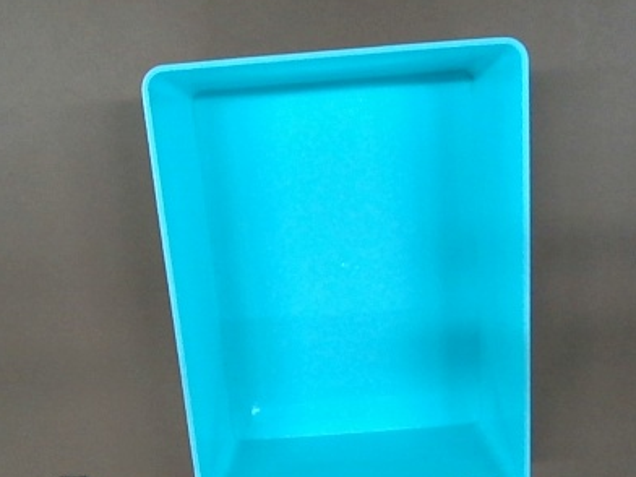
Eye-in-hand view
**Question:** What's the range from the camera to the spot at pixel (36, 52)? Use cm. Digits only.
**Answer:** 42.9

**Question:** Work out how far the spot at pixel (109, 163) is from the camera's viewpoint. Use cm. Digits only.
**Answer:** 44.1

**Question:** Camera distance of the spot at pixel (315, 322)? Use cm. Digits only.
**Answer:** 46.0

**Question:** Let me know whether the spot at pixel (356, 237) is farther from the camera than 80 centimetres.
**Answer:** no

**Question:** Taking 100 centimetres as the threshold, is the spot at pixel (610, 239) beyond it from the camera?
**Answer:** no

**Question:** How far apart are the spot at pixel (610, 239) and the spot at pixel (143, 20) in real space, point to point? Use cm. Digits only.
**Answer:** 35.8

